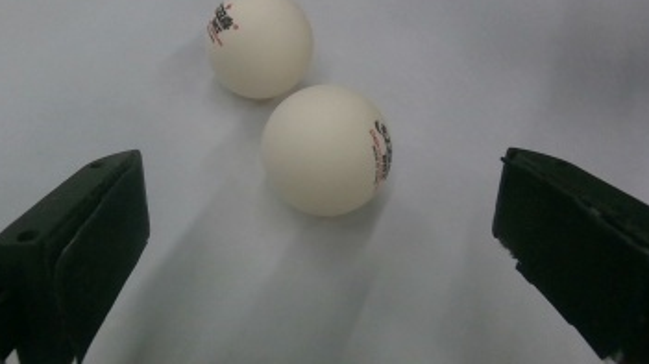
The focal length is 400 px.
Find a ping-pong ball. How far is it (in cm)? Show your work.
Location: (326, 135)
Edges: (261, 150), (391, 150)
Size in the image = 391 - 261 = 130 px
Actual size ~ 3.7 cm
Depth = focal length * actual size / size in the image = 400 * 3.7 / 130 = 11.4 cm
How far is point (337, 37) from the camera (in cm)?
19.2
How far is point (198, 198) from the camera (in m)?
0.133
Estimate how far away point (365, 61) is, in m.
0.185
